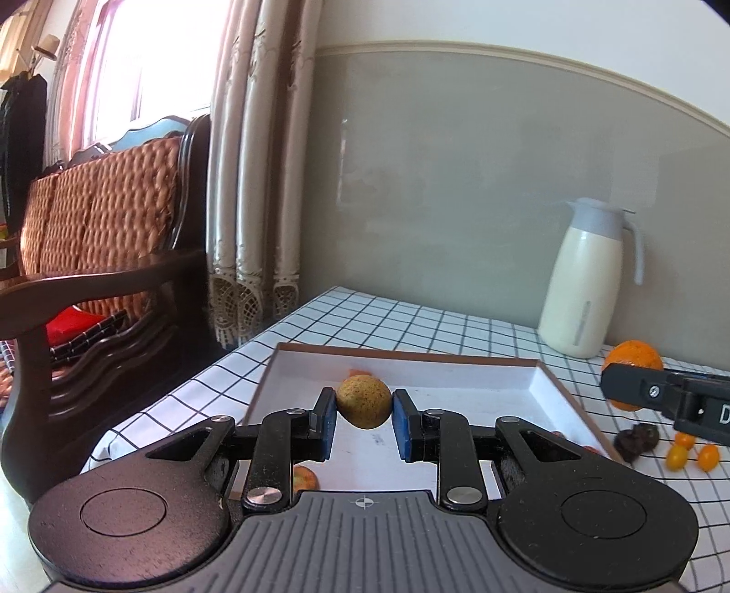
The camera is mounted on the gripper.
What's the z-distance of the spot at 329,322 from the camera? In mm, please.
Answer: 556
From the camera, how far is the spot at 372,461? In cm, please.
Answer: 28.0
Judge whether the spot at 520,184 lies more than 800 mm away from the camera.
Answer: no
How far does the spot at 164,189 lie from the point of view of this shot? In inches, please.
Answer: 25.7
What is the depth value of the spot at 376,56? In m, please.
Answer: 0.564
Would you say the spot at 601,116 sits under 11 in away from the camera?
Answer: no
